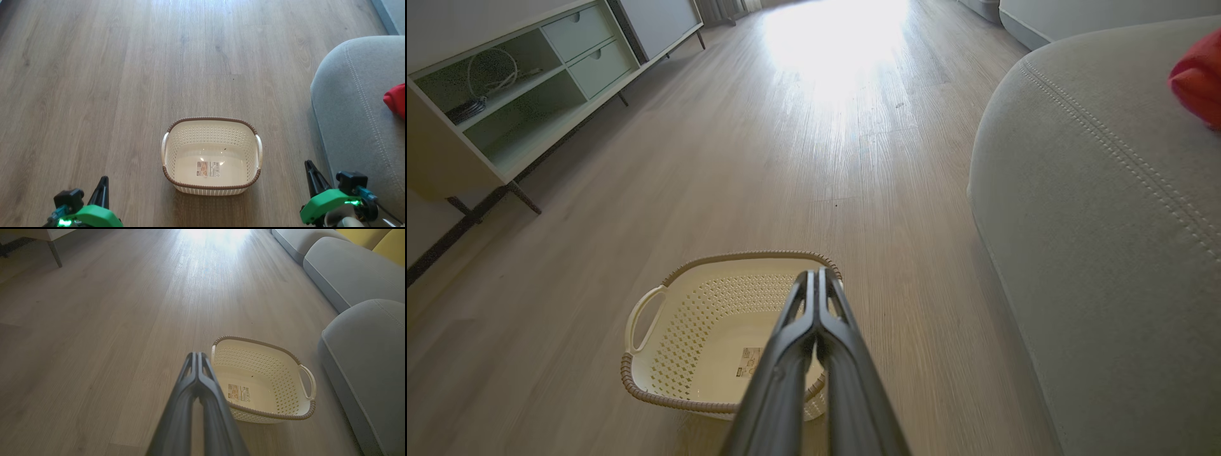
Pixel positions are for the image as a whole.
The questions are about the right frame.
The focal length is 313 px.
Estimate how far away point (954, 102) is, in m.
0.990
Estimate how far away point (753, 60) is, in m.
1.807
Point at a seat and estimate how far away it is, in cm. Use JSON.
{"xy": [1093, 209], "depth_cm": 26.1}
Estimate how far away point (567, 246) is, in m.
0.891
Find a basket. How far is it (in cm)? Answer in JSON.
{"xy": [648, 355], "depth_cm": 43.3}
